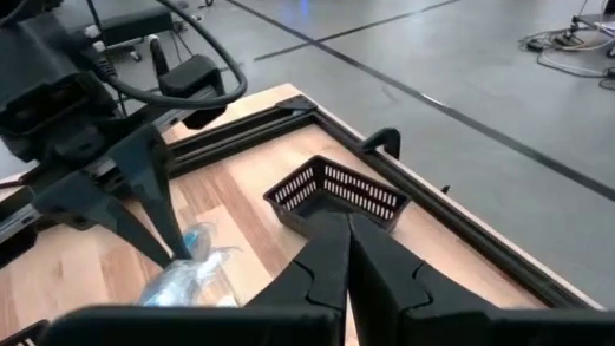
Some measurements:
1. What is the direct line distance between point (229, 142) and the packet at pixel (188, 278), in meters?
0.471m
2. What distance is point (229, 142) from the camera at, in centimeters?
66.9cm
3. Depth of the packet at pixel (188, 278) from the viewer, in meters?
0.216m
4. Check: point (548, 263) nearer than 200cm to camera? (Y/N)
Y
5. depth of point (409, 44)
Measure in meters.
3.166m
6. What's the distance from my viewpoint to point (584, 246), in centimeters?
149.6cm
